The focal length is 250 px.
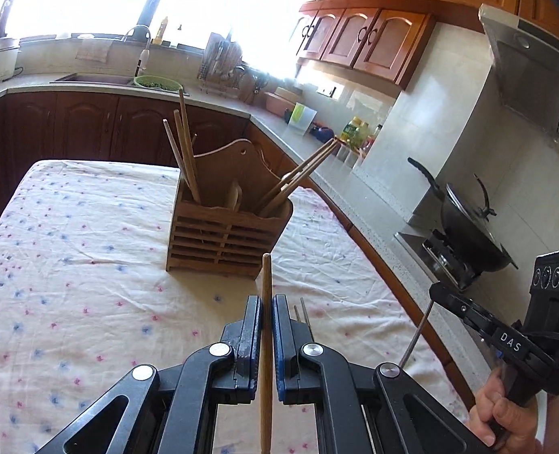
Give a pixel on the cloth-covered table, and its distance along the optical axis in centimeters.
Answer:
(74, 265), 24.3 centimeters

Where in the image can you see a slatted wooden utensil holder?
[228, 233]

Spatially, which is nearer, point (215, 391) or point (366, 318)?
point (215, 391)

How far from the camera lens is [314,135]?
1.48 meters

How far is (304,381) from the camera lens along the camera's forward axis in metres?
0.07

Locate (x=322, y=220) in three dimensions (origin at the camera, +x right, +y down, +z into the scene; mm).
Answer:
(114, -19, 657)

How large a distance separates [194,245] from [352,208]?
49.1 cm

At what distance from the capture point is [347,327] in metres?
0.38

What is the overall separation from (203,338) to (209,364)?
0.23 meters

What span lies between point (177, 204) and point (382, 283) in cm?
47.0

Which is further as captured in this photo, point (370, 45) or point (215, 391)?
point (370, 45)

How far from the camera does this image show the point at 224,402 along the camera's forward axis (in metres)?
0.06

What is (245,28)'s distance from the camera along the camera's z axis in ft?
4.79

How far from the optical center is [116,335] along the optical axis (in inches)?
8.27

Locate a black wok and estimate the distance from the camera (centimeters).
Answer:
(470, 224), 52.6 centimeters

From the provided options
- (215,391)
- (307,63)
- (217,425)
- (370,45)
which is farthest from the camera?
(307,63)

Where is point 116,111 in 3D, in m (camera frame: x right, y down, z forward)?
(-0.782, -0.582, 0.936)

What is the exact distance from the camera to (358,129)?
1.25 m

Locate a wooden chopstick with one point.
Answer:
[266,362]

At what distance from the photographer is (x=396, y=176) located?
89.3cm

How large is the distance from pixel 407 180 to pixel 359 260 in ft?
1.57

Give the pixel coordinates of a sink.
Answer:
(94,80)
